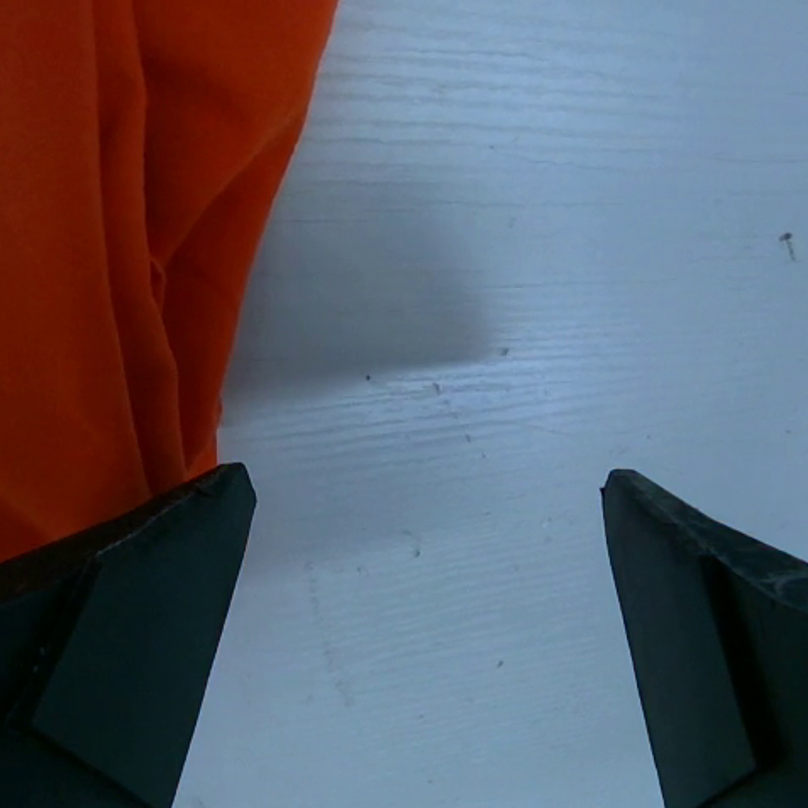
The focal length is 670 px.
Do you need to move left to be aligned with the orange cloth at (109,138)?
yes
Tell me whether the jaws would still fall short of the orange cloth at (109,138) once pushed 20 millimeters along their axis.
yes
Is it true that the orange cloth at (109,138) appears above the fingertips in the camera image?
yes
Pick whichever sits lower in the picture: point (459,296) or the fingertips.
the fingertips
